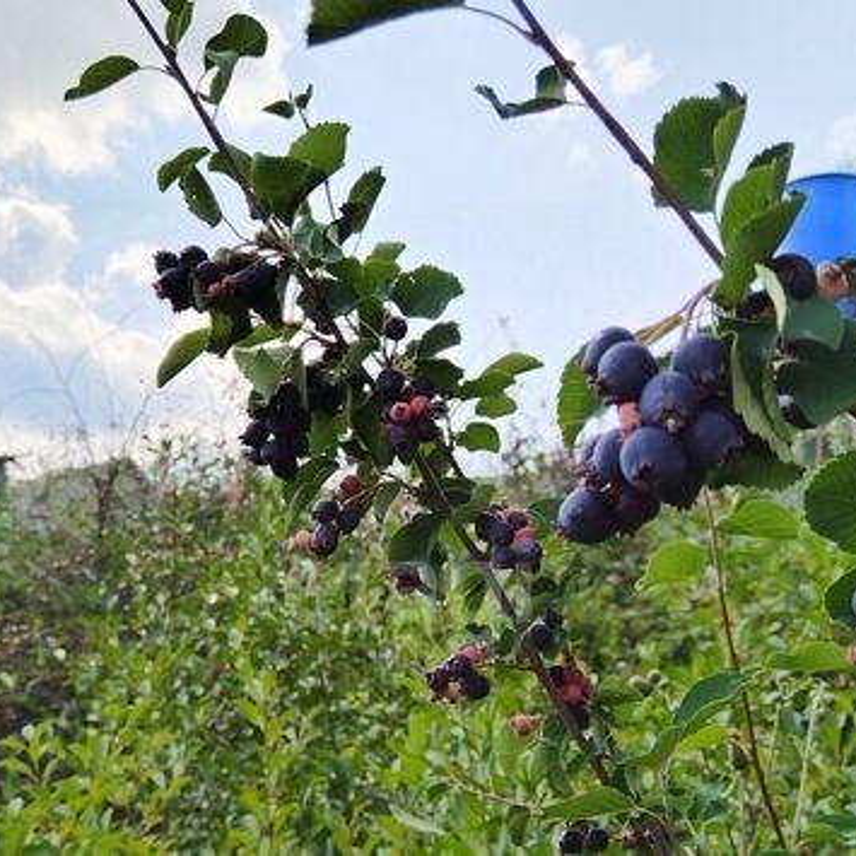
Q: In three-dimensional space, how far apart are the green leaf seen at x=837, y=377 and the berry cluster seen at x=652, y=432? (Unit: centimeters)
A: around 3.4 centimeters
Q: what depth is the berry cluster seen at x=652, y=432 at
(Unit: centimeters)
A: around 24.5 centimeters
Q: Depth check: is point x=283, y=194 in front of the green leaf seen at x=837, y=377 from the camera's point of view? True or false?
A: false
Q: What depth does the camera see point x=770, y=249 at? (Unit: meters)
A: around 0.248 meters
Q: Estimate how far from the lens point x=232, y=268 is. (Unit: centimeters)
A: around 37.6 centimeters
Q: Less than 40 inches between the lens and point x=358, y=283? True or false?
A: true
